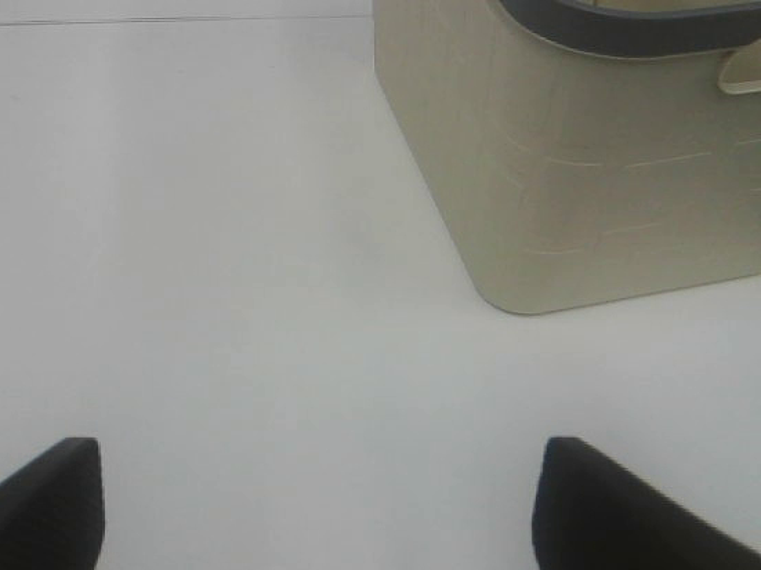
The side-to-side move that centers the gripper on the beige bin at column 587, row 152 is 0.133 meters to the right.
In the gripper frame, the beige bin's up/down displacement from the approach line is 0.023 meters up.
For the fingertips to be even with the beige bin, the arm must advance 0.233 meters.
